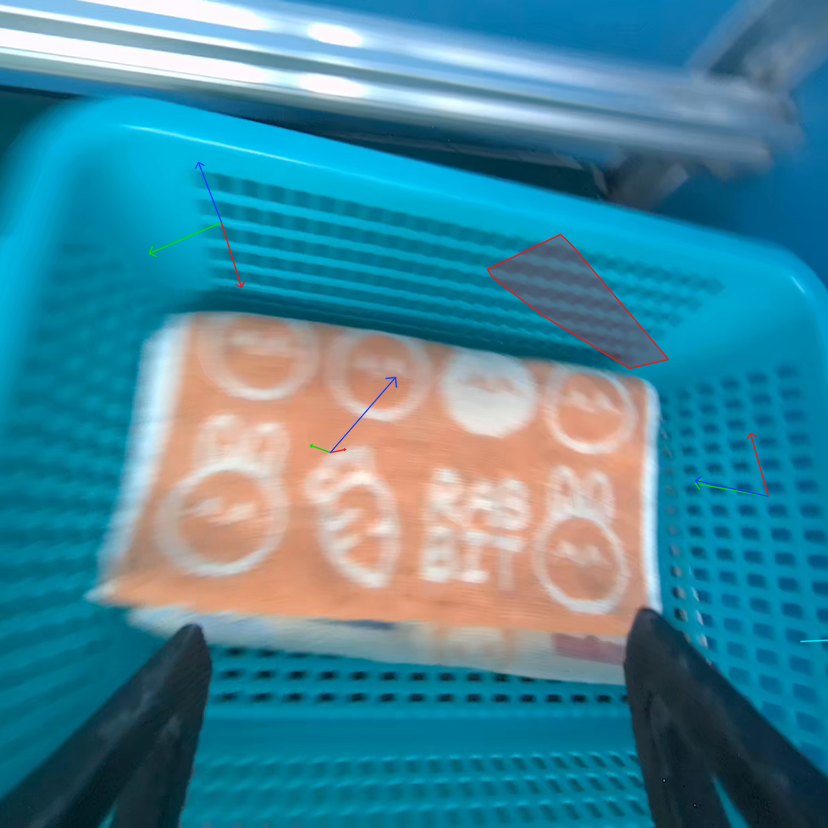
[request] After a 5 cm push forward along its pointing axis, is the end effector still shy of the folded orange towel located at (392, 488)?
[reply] yes
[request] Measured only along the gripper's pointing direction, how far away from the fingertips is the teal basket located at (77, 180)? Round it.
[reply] 12 cm
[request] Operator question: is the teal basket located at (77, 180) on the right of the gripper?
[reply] no
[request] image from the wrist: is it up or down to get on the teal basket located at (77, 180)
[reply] up
